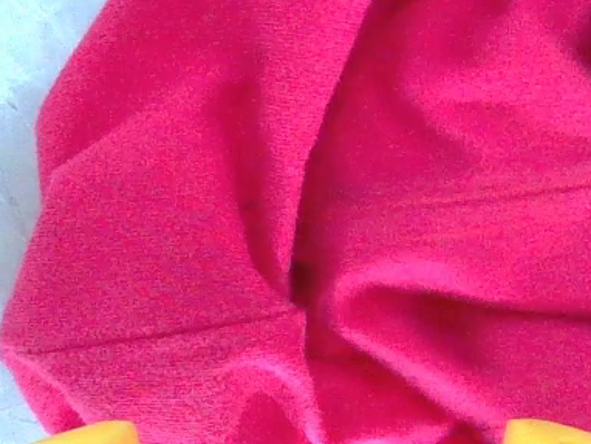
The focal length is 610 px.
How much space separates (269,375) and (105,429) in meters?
0.047

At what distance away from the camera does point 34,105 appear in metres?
0.143

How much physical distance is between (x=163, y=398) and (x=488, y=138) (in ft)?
0.291

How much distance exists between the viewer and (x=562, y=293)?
135mm

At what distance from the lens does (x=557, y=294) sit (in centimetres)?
13.5

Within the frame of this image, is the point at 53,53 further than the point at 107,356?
Yes

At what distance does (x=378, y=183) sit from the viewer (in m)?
0.136

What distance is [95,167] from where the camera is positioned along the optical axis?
0.418 ft

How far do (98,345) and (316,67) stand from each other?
0.071 metres

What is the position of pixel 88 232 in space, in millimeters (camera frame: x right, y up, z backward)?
(-42, -2, -126)

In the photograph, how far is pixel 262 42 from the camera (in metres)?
0.125

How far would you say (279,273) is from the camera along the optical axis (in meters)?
0.129

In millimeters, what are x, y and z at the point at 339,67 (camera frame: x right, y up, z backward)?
(9, 32, -124)

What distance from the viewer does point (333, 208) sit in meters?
0.137

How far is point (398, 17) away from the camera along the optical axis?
14.4 centimetres

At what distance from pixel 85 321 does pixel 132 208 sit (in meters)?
0.025

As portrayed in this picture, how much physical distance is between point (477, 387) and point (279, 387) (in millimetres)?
44

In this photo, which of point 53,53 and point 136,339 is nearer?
point 136,339

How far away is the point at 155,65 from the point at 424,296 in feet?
0.259

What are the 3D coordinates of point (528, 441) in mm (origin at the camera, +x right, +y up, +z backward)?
(32, -30, -81)
